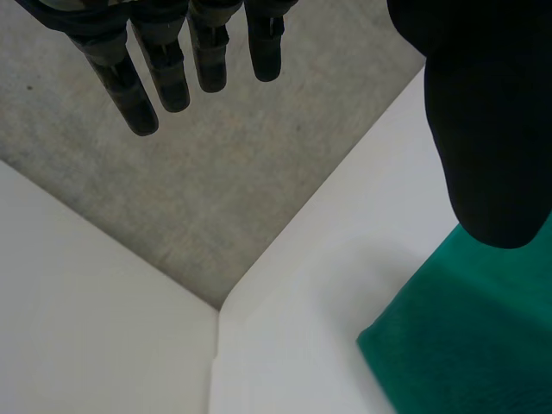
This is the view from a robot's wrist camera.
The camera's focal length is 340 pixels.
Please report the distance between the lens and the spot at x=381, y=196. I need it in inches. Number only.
15.7
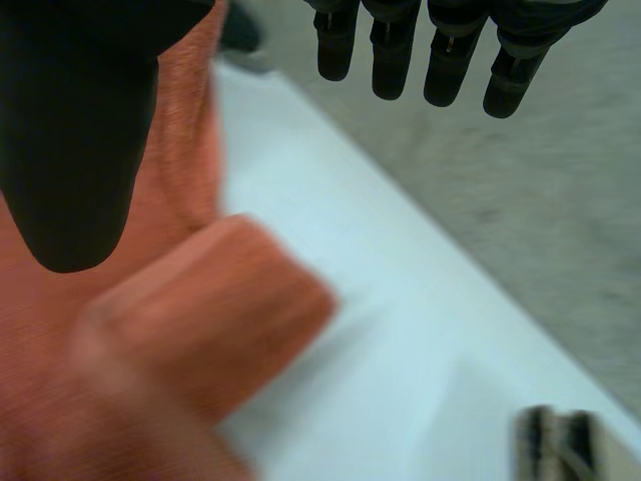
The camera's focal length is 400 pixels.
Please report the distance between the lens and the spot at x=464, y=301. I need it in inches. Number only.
20.7
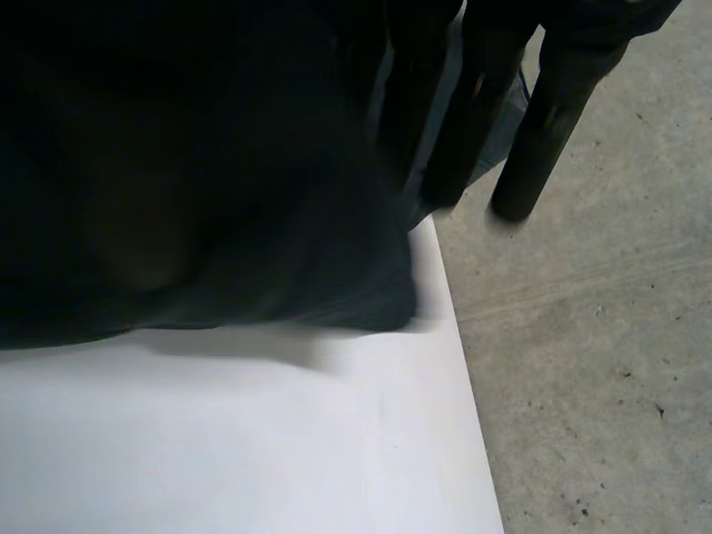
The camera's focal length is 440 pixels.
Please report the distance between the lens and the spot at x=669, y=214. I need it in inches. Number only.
17.9
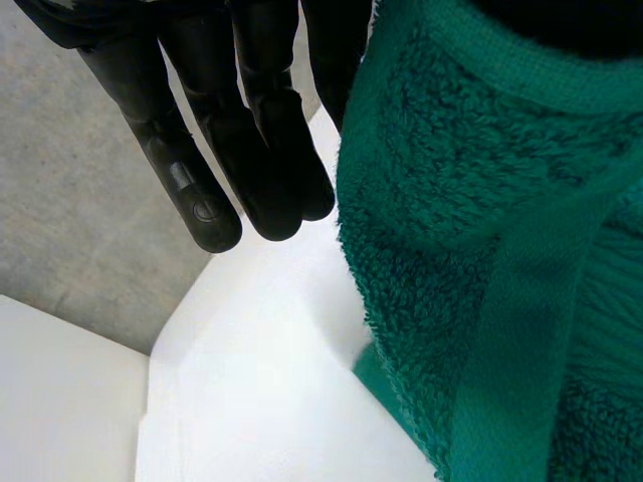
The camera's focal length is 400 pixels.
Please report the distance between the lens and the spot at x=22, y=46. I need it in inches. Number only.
17.7
